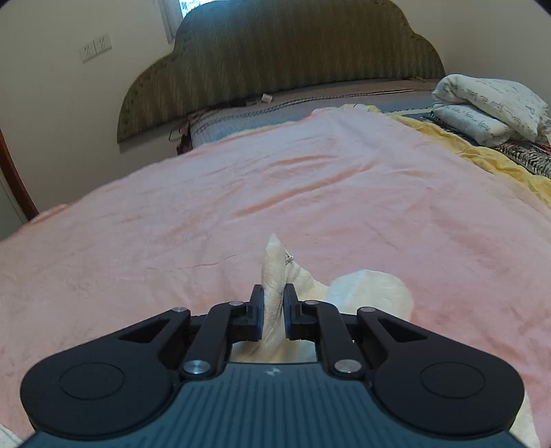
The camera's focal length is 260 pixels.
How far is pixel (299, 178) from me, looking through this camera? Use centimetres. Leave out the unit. 34.0
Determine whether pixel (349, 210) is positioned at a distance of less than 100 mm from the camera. No.
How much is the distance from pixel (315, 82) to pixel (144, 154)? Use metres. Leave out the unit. 0.934
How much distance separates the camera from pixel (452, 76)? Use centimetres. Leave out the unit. 48.5
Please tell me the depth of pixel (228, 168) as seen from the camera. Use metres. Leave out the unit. 0.409
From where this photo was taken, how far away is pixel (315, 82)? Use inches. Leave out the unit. 45.1
